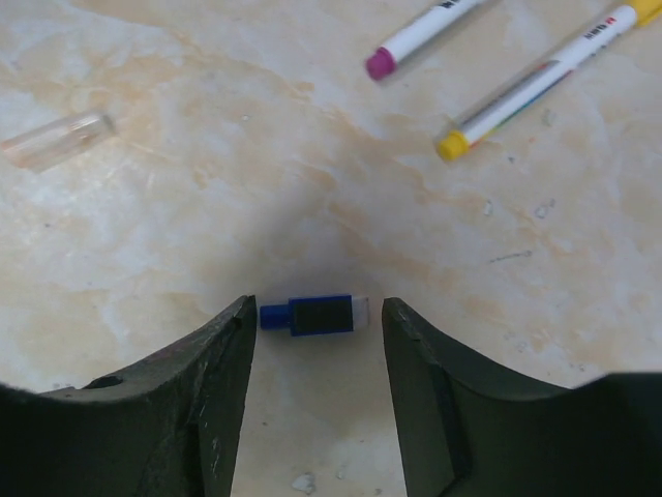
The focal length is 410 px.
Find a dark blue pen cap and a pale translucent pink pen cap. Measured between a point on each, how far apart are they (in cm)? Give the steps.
Dark blue pen cap: at (274, 316), depth ≈ 15.0 cm
Pale translucent pink pen cap: at (44, 147), depth ≈ 14.5 cm
Difference across the image ≈ 10.3 cm
Depth difference = 15.0 - 14.5 = 0.5 cm
Total distance = √(difference across the image² + depth difference²) = √(10.3² + 0.5²) = 10.3 cm
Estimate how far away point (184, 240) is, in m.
0.151
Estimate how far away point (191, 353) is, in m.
0.093
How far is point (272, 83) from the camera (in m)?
0.156
